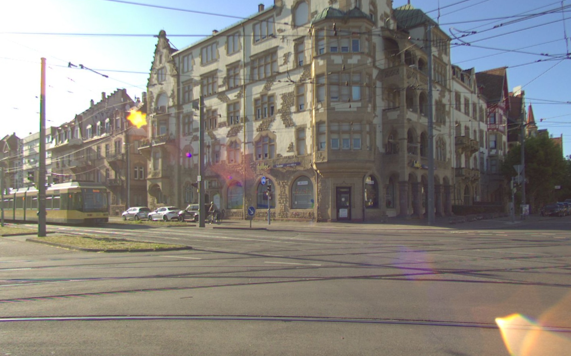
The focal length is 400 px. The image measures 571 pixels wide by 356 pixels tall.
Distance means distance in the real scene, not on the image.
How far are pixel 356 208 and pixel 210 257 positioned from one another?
22.0 m

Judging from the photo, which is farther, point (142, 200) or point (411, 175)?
point (142, 200)

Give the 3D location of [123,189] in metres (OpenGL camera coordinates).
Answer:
(-21.90, -1.53, -53.42)

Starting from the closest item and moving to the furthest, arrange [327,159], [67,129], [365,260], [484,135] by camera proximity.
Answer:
[365,260]
[327,159]
[484,135]
[67,129]

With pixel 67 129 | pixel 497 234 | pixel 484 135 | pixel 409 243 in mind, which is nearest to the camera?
pixel 409 243

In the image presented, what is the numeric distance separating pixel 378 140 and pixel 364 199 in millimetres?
5397

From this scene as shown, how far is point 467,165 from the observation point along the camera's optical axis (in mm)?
51962

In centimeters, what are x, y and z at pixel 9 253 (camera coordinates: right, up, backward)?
(-847, -225, -1192)

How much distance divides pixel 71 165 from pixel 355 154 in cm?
5264

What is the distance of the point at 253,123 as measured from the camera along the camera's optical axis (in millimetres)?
37289

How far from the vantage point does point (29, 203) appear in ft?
117

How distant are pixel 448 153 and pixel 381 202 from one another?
441 inches

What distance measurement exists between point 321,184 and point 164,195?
22.6 m

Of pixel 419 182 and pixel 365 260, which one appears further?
pixel 419 182

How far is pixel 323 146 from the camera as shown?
1219 inches

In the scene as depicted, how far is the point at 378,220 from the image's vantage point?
99.2 feet

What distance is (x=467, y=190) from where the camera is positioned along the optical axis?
172ft

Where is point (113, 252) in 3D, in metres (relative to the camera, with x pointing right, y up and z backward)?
(-5.14, -2.16, -11.72)

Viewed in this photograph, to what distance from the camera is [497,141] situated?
59.8 m

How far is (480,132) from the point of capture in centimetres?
5741

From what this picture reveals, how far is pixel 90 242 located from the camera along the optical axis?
13897mm

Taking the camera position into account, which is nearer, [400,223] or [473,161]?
[400,223]

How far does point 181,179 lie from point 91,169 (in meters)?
24.2
